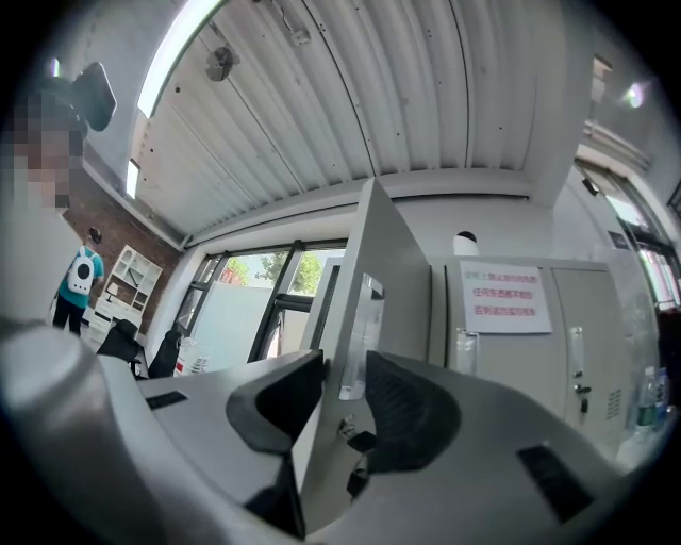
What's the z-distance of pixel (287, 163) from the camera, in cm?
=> 124.2 cm
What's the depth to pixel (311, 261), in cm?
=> 166.7 cm
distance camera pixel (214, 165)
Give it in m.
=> 1.302 m
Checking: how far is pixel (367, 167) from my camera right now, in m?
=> 1.169 m
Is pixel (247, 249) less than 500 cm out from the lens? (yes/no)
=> Yes
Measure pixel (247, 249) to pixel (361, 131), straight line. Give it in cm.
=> 218.5 cm
